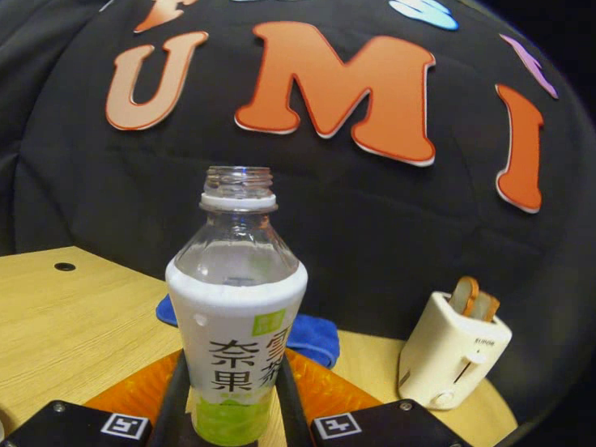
Okay, pixel [109, 129] versus pixel [93, 278]: which one's closer to the camera?
Pixel [93, 278]
What is the depth value of pixel [87, 385], in inches? A rough figure will do. Say it as you would aloud.
Five inches
Is pixel [240, 266] set back farther from the camera than pixel [249, 81]? (Y/N)
N
pixel [139, 244] further than 11 inches from cam
(Y/N)
Y
Q: distance between pixel [240, 266] and pixel [93, 278], in inches? A rough figure will do. Say it as you would aloud.
Nineteen inches
Pixel [249, 81] from pixel [139, 244], distance, in inches? A rough figure will do. Say it as you would aloud.
Eighteen inches
How far from the camera would you say pixel [84, 342] is, in inches? A rough figure will do. Say it as you would aloud.
Eight inches
